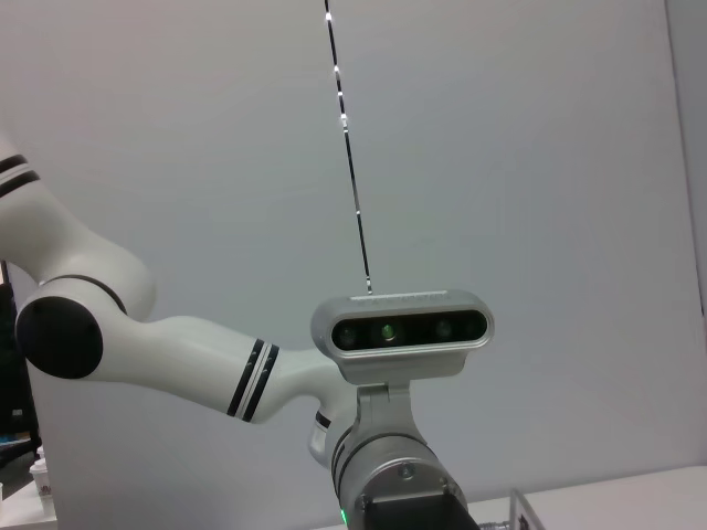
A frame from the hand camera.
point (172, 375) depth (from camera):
47.4 centimetres
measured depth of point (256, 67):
74.0 centimetres
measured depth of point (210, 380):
47.9 centimetres
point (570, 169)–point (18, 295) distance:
64.0 centimetres
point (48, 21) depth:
71.4 centimetres
